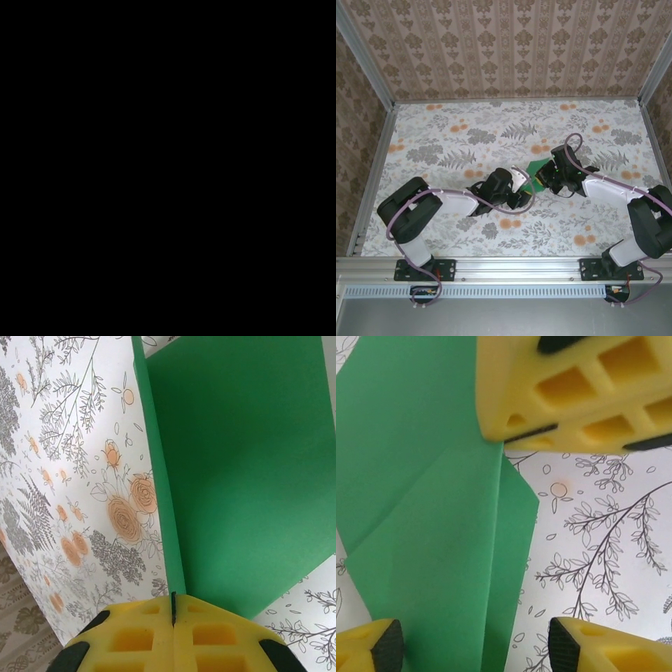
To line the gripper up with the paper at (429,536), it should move 2 cm left and 2 cm up.
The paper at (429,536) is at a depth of 10 cm.
